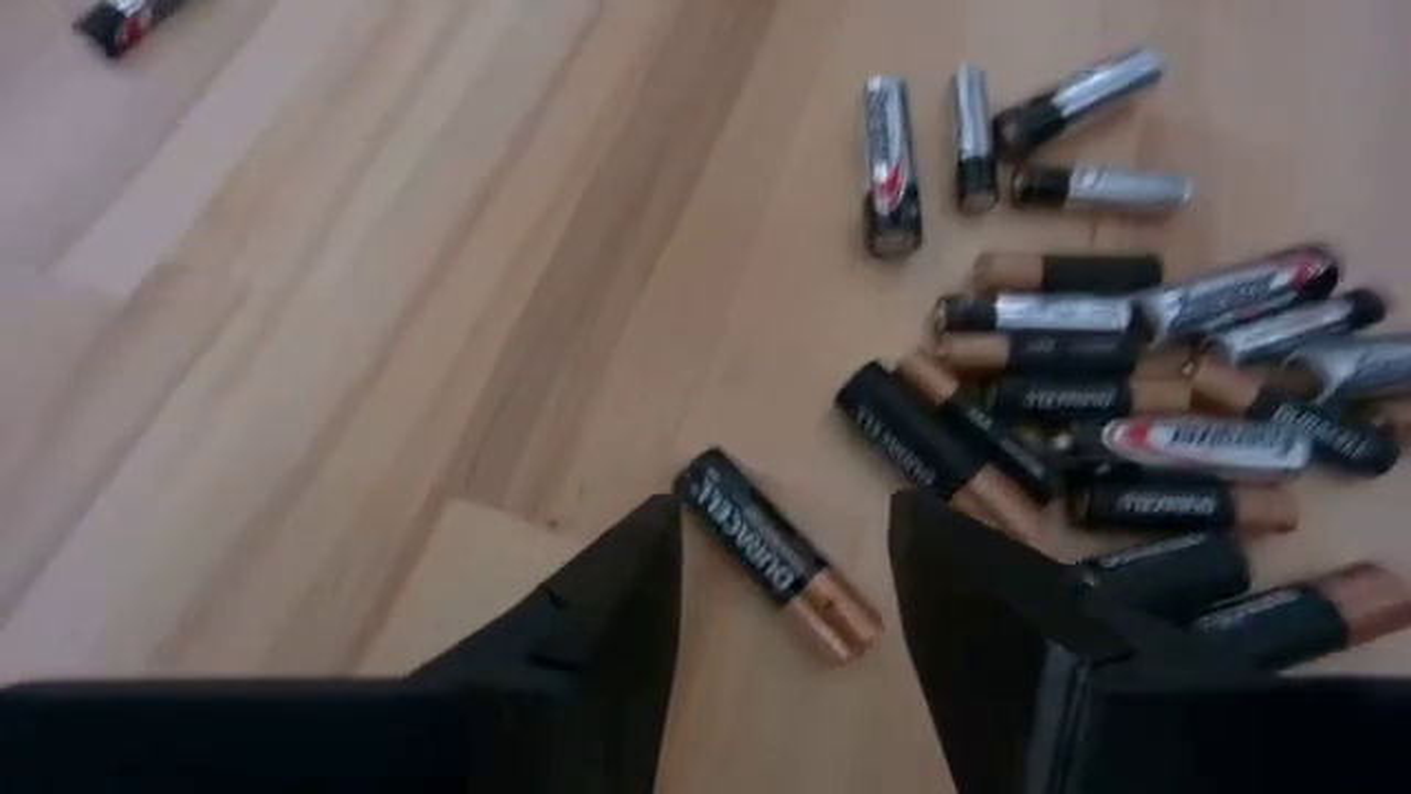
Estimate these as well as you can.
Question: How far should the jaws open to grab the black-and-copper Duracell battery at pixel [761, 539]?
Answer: 1.3 centimetres

